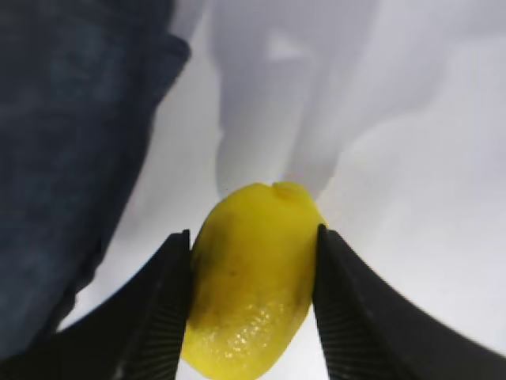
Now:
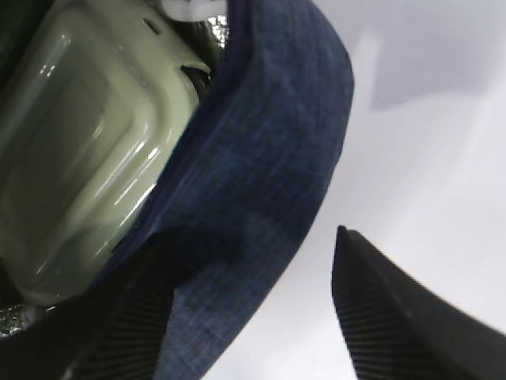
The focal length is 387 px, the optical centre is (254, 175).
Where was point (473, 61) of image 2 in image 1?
out of view
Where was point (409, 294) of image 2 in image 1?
on the gripper
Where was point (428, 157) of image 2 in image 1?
[375, 54]
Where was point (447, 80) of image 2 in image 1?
out of view
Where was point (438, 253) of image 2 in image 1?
[392, 168]
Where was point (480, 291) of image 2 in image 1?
[440, 204]
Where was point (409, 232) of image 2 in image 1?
[359, 147]
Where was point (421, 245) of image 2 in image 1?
[373, 161]
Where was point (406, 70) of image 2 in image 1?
out of view
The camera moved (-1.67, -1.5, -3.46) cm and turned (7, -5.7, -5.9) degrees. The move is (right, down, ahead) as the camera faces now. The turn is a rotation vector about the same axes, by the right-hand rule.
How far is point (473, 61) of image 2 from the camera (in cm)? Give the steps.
In image 1: out of view, so can't triangulate
Depth ≈ 18.3 cm
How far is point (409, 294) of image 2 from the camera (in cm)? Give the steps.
In image 1: it moves with the camera, so can't triangulate
Depth ≈ 8.3 cm
